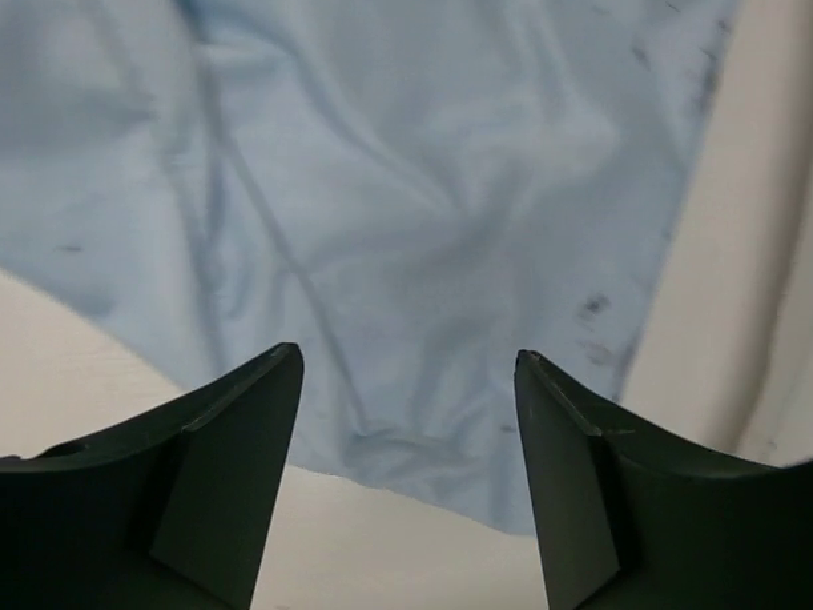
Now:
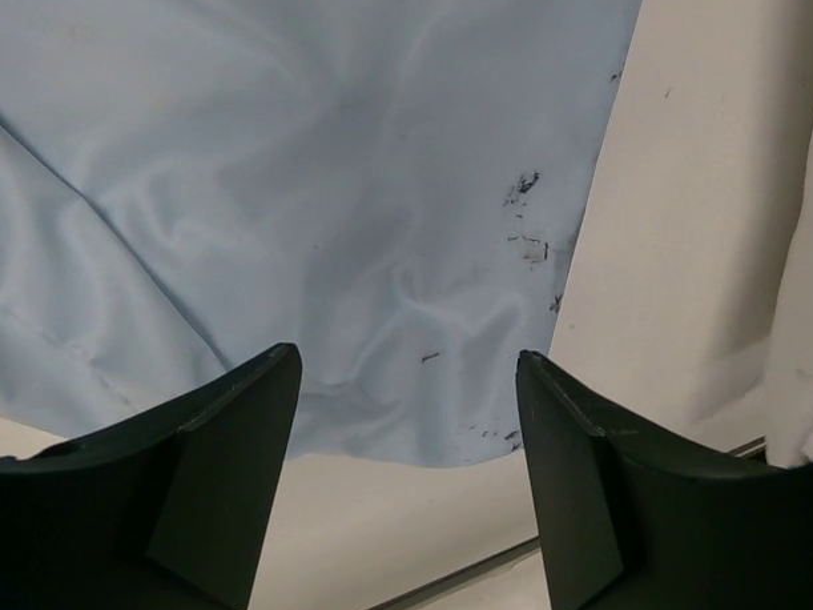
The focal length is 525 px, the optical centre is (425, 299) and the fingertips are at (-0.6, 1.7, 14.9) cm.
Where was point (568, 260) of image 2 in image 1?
[627, 367]
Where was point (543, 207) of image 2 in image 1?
[607, 322]
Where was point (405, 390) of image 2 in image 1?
[486, 451]
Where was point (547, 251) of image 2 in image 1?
[609, 356]
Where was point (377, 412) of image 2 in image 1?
[461, 463]
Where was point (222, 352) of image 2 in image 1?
[360, 400]
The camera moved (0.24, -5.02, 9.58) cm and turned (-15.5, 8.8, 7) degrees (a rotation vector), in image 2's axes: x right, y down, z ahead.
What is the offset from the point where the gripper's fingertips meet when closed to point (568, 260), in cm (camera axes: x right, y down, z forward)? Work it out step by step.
In image 1: (627, 367)
Lens distortion: small
Corrected for the turn = (627, 367) rotated by (15.5, -8.8, -7) degrees = (538, 205)
Disparity in y = 205 - 260 = -55 px
Pixels from centre = 205 - 299 = -94 px
Depth = (focal length * move down - pixels from centre * move ahead) / disparity = (525 * (-5.02) - (-94) * 9.58) / (-55) = (-2635.5 - (-900.52)) / (-55) = -1734.98 / (-55) = 31.5 cm
Right of the camera = (x - centre x) * depth / focal length = (568 - 425) * 31.5 / 525 = 8.6 cm
Down from the camera = (y - centre y) * depth / focal length = (260 - 299) * 31.5 / 525 = -2.3 cm
Offset = (right, down, depth) - fingertips = (8.6, -2.3, 31.5) - (-0.6, 1.7, 14.9) = (9.2, -4.0, 16.6) cm
Would the fingertips close on that exact spot? no
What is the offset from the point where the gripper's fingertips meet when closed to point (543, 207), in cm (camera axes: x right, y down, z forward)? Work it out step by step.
In image 1: (607, 322)
Lens distortion: small
Corrected for the turn = (607, 322) rotated by (15.5, -8.8, -7) degrees = (517, 162)
Disparity in y = 162 - 207 = -45 px
Pixels from centre = 162 - 299 = -137 px
Depth = (focal length * move down - pixels from centre * move ahead) / disparity = (525 * (-5.02) - (-137) * 9.58) / (-45) = (-2635.5 - (-1312.46)) / (-45) = -1323.04 / (-45) = 29.4 cm
Right of the camera = (x - centre x) * depth / focal length = (543 - 425) * 29.4 / 525 = 6.6 cm
Down from the camera = (y - centre y) * depth / focal length = (207 - 299) * 29.4 / 525 = -5.2 cm
Offset = (right, down, depth) - fingertips = (6.6, -5.2, 29.4) - (-0.6, 1.7, 14.9) = (7.2, -6.9, 14.5) cm
Would the fingertips close on that exact spot? no
